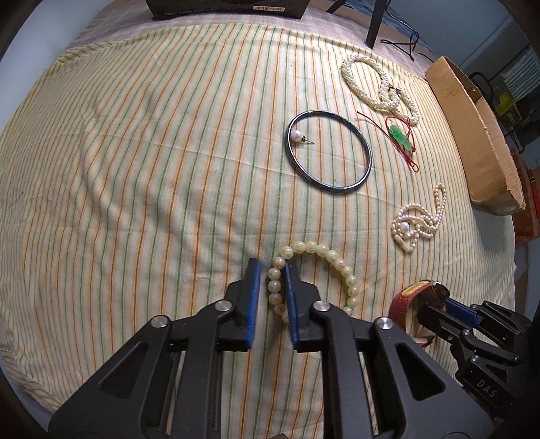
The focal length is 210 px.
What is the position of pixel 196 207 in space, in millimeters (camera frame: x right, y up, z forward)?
(-43, 3, 118)

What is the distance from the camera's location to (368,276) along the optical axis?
0.127 metres

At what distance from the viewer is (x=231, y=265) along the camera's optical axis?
0.115 metres

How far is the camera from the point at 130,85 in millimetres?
128

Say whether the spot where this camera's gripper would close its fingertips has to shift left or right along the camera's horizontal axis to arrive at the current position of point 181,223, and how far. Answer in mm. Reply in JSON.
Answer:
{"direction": "left", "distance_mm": 52}

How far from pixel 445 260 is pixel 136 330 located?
10.18 inches

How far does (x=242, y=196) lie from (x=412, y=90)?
0.910 ft

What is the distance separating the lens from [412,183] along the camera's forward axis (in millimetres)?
153

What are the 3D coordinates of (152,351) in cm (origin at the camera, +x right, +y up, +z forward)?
(-3.8, -4.4, 4.7)

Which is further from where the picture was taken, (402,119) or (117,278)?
(402,119)

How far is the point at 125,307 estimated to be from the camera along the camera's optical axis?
0.095 metres

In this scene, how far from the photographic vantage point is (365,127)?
6.18 inches

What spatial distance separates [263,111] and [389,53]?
29.9cm

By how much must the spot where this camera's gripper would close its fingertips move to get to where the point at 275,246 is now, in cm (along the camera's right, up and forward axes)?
(0.4, 1.5, -0.9)

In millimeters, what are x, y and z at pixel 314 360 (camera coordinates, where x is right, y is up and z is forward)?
(29, -96, 108)

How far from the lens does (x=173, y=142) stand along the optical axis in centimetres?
12.4

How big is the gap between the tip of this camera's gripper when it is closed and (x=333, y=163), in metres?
0.084

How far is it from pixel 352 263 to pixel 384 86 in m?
0.207

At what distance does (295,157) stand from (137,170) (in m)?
0.107

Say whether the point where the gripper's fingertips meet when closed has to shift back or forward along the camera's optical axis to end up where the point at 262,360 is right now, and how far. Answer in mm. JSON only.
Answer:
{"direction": "back", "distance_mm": 27}

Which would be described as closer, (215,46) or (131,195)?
(131,195)

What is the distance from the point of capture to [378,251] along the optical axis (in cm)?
13.2

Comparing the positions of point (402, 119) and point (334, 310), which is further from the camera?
point (402, 119)

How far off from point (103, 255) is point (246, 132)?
0.419 ft

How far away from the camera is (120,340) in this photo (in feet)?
0.290

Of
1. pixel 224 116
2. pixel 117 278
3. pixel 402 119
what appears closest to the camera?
pixel 117 278

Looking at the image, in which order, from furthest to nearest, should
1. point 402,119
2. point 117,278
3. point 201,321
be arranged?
point 402,119, point 117,278, point 201,321
